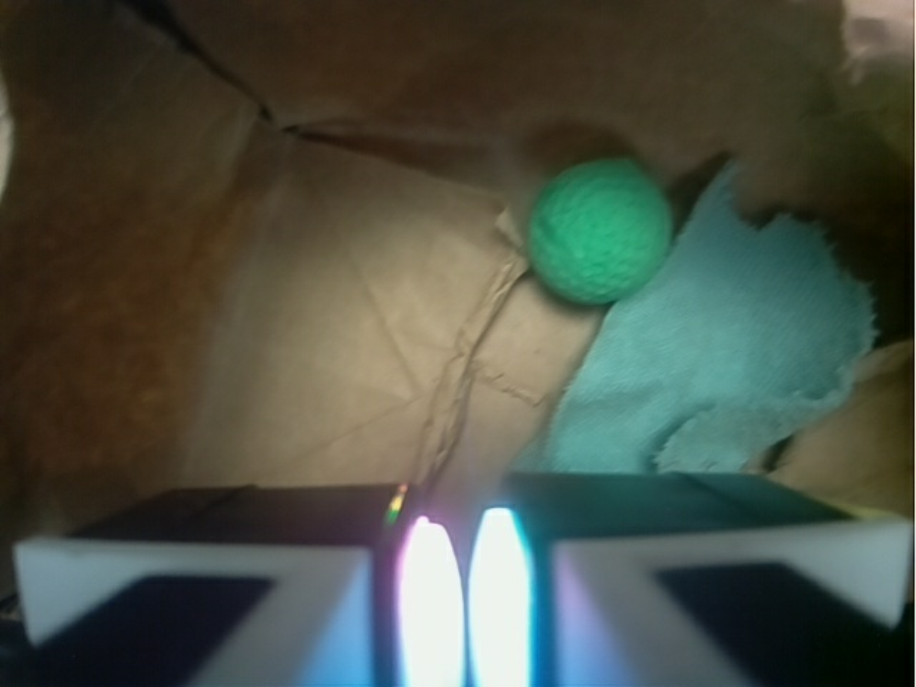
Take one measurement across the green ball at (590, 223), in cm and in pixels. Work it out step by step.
True span ≈ 3.8 cm
Edges: (549, 182), (647, 280)
Span in the image = √((647 − 549)² + (280 − 182)²) = 139 px
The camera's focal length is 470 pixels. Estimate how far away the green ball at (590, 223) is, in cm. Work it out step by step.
Distance = focal length × true span ÷ span in the image = 470 × 3.8 ÷ 139 = 12.8 cm
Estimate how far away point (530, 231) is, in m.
0.138
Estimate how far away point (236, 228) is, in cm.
17.9
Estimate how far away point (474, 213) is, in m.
0.159
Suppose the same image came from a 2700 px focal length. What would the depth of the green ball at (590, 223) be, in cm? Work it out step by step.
Distance = focal length × true span ÷ span in the image = 2700 × 3.8 ÷ 139 = 73.8 cm
